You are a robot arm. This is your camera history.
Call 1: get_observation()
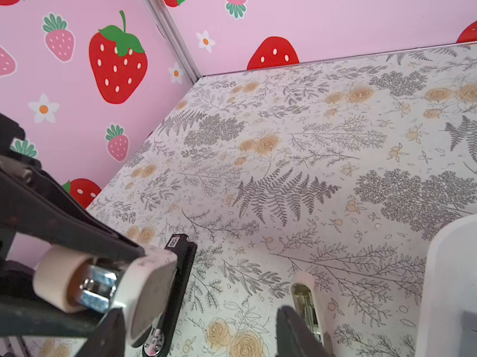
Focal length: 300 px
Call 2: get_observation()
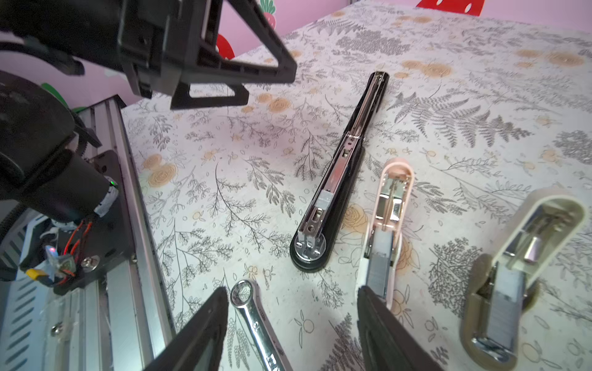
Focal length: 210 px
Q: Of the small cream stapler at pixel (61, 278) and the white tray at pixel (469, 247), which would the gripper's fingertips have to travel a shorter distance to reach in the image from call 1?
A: The small cream stapler.
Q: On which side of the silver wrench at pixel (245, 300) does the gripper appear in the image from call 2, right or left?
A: Right.
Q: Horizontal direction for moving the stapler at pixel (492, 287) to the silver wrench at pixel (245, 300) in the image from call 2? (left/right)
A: Left.
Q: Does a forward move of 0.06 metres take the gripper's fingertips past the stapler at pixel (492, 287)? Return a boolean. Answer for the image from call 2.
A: True
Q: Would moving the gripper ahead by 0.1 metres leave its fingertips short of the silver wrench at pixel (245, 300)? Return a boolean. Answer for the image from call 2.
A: False
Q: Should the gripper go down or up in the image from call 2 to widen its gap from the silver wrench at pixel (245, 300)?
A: Up.
